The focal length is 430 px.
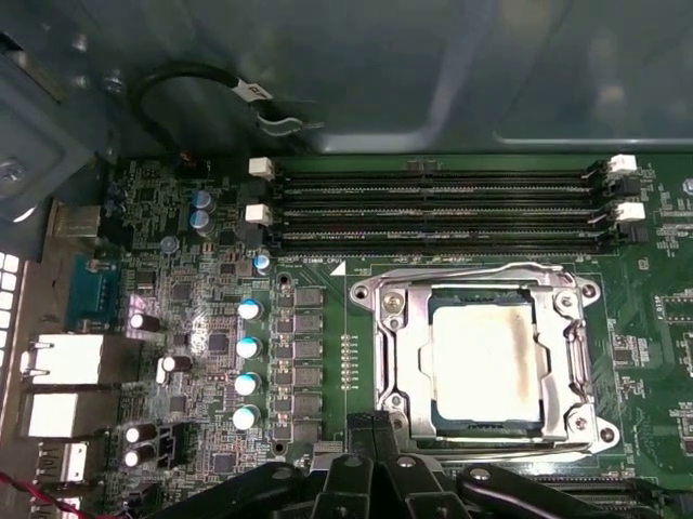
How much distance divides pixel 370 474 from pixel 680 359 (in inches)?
5.72

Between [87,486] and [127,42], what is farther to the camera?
[87,486]

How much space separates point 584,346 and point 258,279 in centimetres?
13.3

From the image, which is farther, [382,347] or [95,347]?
[382,347]

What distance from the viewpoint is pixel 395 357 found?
16.7 centimetres

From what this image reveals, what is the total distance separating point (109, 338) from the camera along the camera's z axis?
15.2 centimetres

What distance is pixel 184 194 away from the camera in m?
0.19

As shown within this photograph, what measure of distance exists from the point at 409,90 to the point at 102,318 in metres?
0.15

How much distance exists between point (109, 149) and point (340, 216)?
90 mm

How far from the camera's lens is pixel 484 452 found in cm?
15.9

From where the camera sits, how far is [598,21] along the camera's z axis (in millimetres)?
121

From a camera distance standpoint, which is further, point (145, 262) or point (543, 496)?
point (145, 262)

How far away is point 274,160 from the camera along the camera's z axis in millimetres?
192

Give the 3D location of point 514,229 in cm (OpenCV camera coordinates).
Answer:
(7.2, -1.4, 18.1)

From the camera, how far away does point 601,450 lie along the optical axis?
0.531 feet

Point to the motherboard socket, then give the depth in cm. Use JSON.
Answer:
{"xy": [380, 308], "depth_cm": 17.2}

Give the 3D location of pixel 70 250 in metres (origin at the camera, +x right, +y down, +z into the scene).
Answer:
(-0.107, -0.005, 0.166)

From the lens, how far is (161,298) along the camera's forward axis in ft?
0.59

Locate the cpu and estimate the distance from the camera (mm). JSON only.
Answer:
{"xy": [482, 361], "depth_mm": 163}
